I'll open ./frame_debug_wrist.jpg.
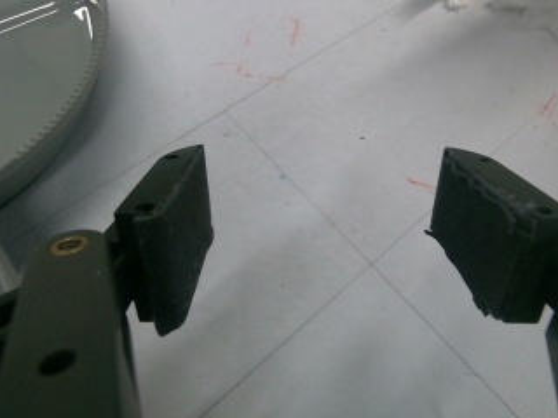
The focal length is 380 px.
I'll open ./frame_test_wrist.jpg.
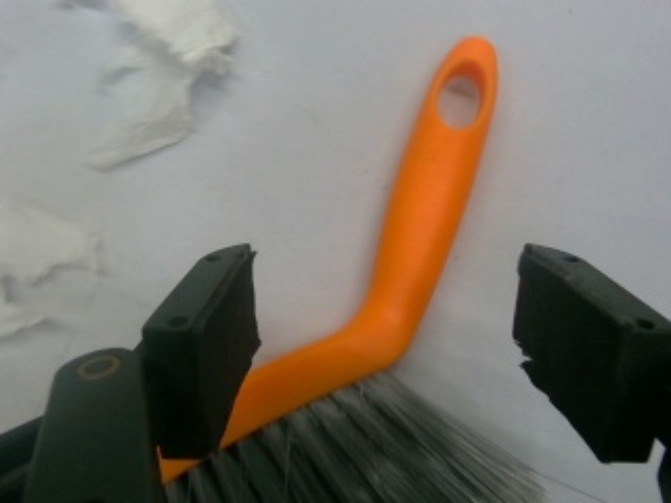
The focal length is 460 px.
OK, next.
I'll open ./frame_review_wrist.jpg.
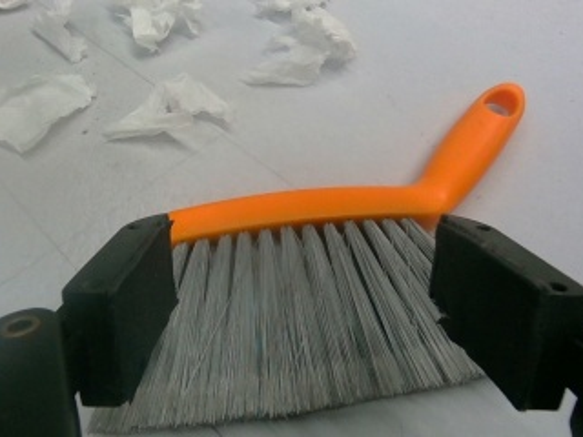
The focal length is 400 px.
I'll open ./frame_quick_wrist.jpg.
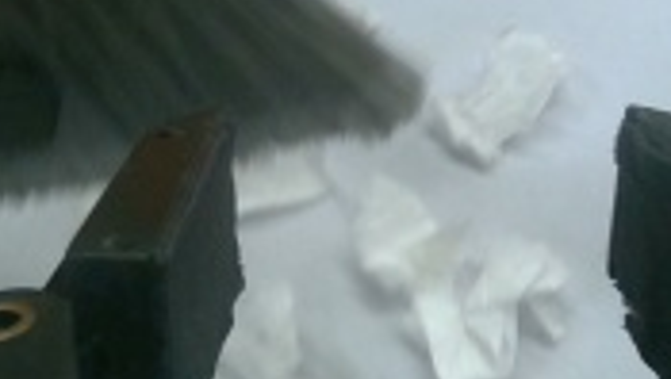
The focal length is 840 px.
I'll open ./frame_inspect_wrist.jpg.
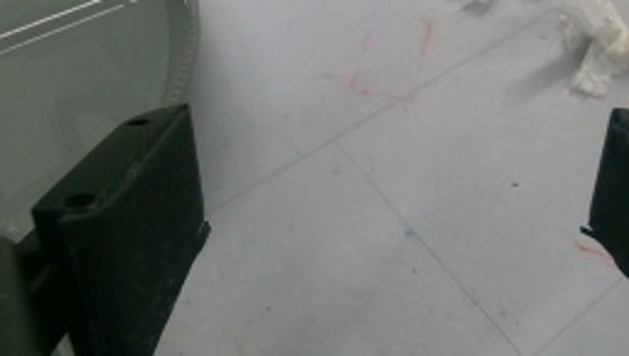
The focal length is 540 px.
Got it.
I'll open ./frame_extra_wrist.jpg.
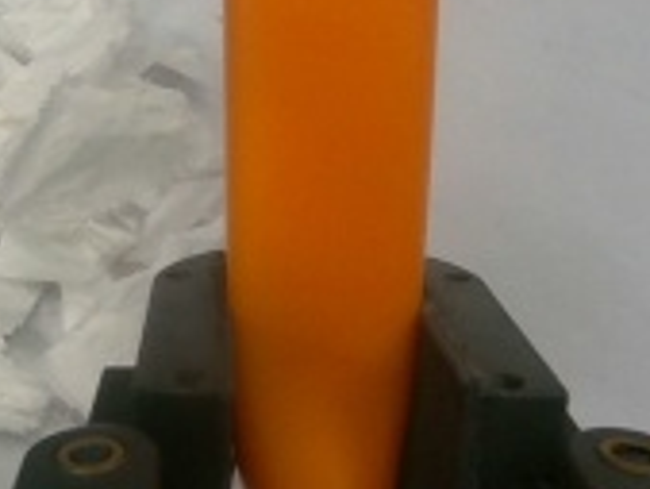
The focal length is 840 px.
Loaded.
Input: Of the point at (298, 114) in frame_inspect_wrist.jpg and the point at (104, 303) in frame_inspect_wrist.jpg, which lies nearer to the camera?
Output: The point at (104, 303) in frame_inspect_wrist.jpg
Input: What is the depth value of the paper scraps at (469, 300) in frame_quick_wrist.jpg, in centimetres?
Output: 23.7 cm
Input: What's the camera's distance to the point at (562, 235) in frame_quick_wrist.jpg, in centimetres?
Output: 26.1 cm
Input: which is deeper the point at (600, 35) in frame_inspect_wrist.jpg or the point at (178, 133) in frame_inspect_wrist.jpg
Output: The point at (600, 35) in frame_inspect_wrist.jpg
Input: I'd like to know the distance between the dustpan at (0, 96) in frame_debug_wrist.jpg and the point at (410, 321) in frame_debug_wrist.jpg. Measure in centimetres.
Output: 19.7 cm
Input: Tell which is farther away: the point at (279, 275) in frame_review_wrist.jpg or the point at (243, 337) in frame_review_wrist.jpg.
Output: The point at (279, 275) in frame_review_wrist.jpg
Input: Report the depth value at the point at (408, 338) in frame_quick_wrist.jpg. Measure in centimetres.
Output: 24.8 cm
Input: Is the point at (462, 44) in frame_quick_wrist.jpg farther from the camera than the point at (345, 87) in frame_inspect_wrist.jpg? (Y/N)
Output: Y
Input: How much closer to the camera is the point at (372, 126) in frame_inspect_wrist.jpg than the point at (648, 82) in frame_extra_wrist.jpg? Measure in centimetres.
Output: 3.9 cm
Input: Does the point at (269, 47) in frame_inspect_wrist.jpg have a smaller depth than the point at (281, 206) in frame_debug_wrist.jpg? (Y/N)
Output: N
